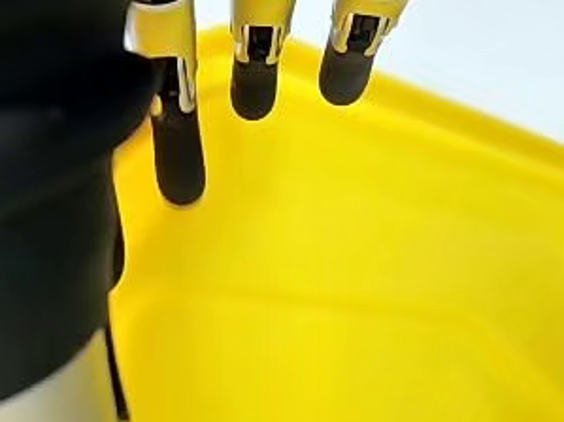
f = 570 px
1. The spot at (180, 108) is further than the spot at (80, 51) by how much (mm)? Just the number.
93
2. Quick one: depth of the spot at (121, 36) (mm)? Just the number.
59
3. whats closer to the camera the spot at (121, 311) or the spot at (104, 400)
spot at (104, 400)
